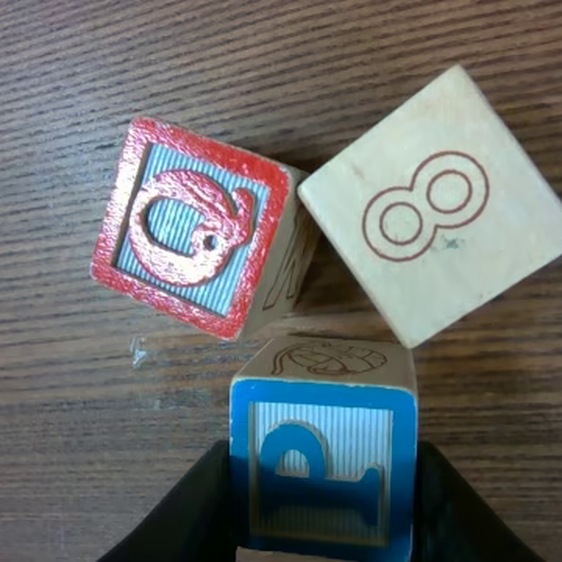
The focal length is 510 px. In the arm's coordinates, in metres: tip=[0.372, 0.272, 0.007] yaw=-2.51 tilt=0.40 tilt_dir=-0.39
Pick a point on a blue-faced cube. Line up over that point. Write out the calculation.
Blue-faced cube: pixel (323, 420)
Where the gripper would land: (323, 465)
Error right in the image ~ 0.003 m
Error up in the image ~ 0.014 m
Image right, in the arm's axes = (cos(yaw), sin(yaw)) = (cos(-2.51), sin(-2.51)) = (-0.807, -0.590)
Image up, in the arm's axes = (-sin(yaw), cos(yaw)) = (0.590, -0.807)
Move = error right * image right + error up * image up = 0.003 * (-0.807, -0.590) + 0.014 * (0.590, -0.807) = (0.006, -0.013) m
New position = tip + move = (0.372, 0.272) + (0.006, -0.013) = (0.378, 0.259) m
Length of the move = sqrt(0.006**2 + (-0.013)**2) = 0.014 m
Lined up to begin with (within 0.02 m)? 0.014 < 0.02, so yes
